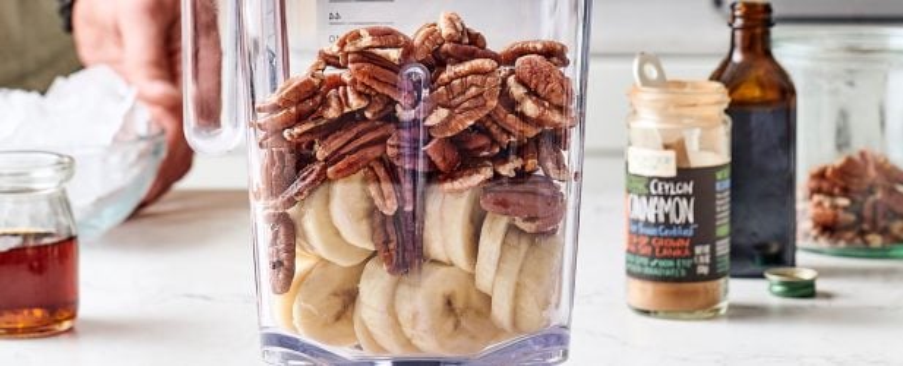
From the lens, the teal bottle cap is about 1.22 meters away.
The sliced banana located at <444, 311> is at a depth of 1.04 meters.
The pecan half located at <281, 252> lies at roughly 1.06 meters from the camera.
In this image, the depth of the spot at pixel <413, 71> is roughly 1.03 meters.
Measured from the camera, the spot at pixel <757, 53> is 1.25 meters away.
